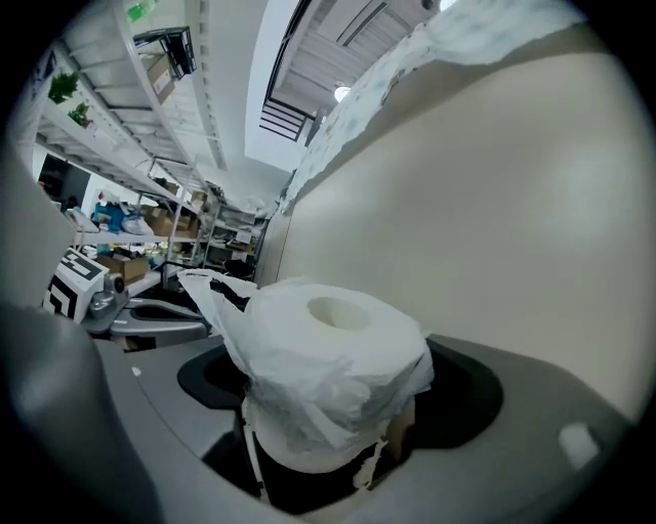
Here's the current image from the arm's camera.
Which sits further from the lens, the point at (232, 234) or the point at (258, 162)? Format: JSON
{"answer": "point at (232, 234)"}

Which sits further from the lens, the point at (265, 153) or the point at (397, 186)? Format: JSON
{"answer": "point at (265, 153)"}

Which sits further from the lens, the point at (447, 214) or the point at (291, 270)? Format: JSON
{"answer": "point at (291, 270)"}

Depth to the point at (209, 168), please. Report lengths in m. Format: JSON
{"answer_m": 2.70}

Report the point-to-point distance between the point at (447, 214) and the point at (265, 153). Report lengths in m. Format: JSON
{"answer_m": 3.00}

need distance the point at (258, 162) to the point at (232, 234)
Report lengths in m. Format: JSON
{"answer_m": 1.62}

